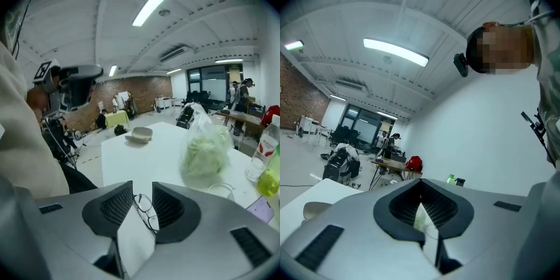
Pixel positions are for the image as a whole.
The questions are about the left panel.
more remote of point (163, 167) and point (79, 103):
Point (163, 167)
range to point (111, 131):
3.25m
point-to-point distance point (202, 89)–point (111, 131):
5.67m
